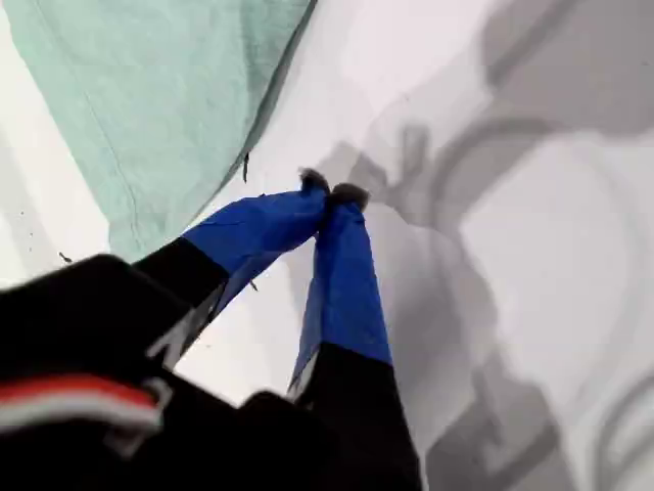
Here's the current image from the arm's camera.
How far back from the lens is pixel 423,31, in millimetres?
Approx. 178 millimetres.

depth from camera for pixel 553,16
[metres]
Approx. 0.157 metres.

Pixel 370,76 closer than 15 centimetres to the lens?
No.

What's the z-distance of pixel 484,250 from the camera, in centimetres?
Approx. 18.1 centimetres.

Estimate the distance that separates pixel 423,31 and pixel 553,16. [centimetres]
Approx. 4.2 centimetres.

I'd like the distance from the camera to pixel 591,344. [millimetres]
Approx. 168 millimetres.

